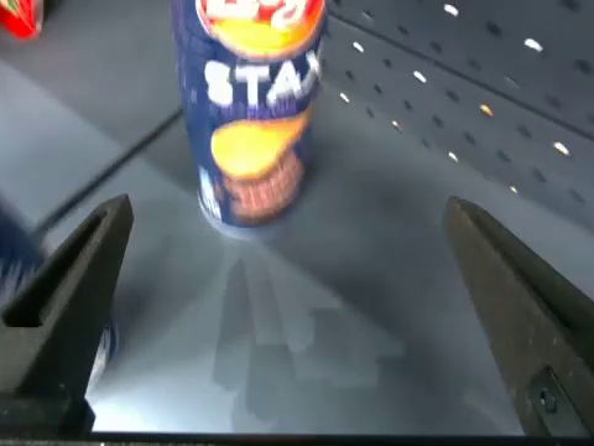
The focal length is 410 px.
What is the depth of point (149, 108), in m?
0.31
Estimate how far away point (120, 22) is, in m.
0.36
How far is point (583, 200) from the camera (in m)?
0.26
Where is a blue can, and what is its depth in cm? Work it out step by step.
Position in the image: (250, 112)
Edge pixels: (186, 113), (309, 113)
Apparent size = 309 - 186 = 123 px
Real size ~ 5.4 cm
Distance from the camera = focal length * real size / apparent size = 410 * 5.4 / 123 = 18.0 cm
